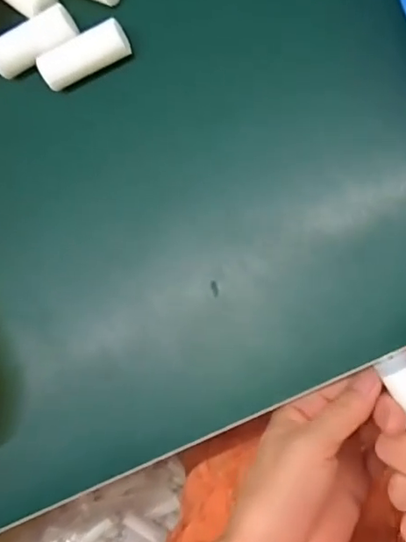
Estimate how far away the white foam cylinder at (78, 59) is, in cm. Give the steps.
Opposite edges: (42, 79), (125, 34)
Real size ≈ 5.3 cm
Size in the image = √((125 - 42)² + (79 - 34)²) = 94 px
Focal length ≈ 540 px
Distance from the camera = focal length · real size / size in the image = 540 · 5.3 / 94 = 30.4 cm
